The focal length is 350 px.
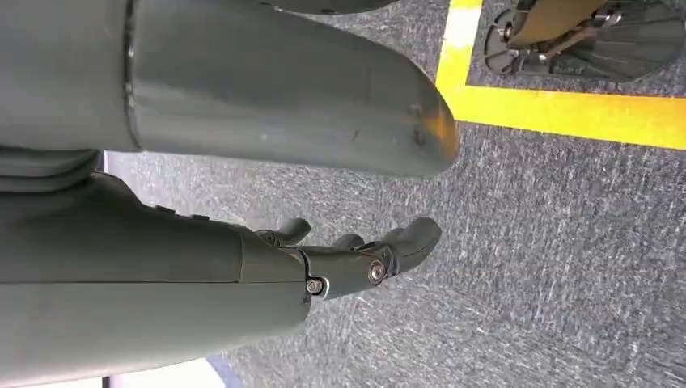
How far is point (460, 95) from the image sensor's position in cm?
59.1

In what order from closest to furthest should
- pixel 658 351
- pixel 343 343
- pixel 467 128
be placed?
pixel 658 351 → pixel 467 128 → pixel 343 343

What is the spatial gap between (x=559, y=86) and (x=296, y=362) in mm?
861

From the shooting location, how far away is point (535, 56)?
0.484 meters

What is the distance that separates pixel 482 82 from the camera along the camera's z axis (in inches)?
22.32

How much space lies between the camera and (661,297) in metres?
0.424

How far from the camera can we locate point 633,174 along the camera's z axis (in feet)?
1.427

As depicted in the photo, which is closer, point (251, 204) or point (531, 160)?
point (531, 160)

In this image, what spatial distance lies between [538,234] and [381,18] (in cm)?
50.2

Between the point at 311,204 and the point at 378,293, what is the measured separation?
0.900 ft

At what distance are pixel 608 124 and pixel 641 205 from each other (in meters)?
0.110

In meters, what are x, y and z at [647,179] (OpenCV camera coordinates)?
(0.374, -0.021, 0.426)

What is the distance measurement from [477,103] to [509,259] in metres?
0.255

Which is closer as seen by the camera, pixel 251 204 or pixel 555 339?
pixel 555 339

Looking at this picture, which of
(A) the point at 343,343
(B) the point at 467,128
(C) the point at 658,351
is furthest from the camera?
(A) the point at 343,343

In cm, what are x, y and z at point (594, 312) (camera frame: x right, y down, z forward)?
(34.0, 15.7, 46.9)

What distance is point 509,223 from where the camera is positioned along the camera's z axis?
0.539m

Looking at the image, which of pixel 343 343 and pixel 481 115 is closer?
pixel 481 115

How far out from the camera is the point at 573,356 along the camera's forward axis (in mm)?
487

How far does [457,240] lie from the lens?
597mm

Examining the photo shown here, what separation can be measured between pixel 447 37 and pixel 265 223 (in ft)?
2.202

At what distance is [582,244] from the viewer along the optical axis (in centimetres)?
47.5

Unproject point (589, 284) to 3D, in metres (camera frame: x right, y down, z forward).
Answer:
(0.334, 0.119, 0.472)
